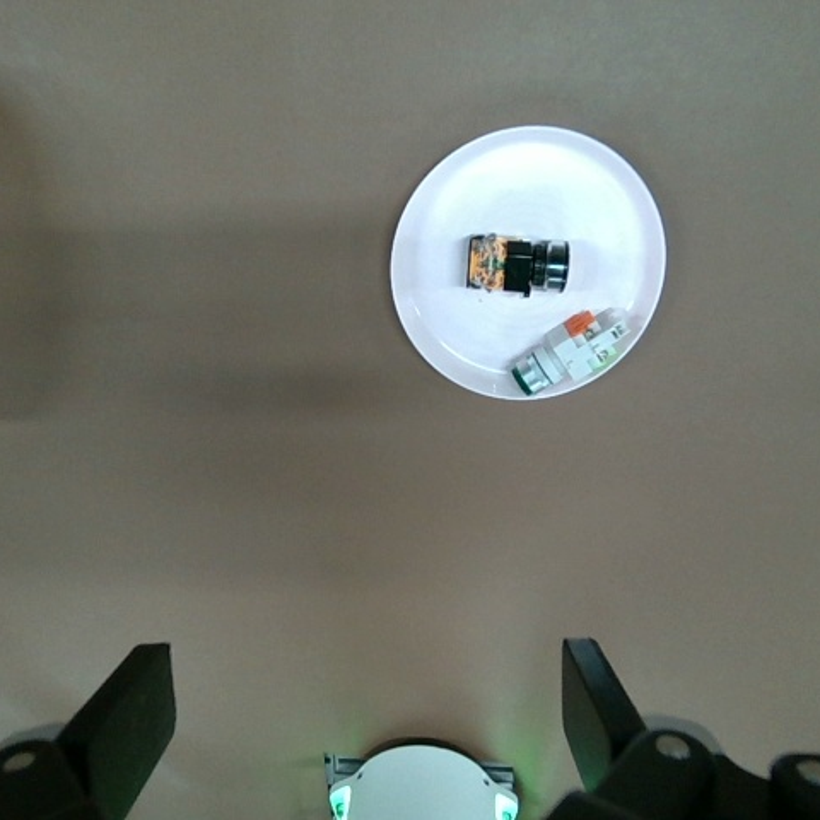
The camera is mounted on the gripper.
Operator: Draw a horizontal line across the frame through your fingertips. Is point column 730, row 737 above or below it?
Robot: below
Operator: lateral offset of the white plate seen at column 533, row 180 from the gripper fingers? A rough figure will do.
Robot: right 9 cm
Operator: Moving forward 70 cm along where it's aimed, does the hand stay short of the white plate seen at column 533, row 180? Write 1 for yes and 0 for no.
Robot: 0
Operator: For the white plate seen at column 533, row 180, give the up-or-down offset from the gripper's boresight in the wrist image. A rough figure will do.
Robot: up 18 cm
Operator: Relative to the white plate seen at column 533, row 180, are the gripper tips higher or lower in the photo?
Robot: lower
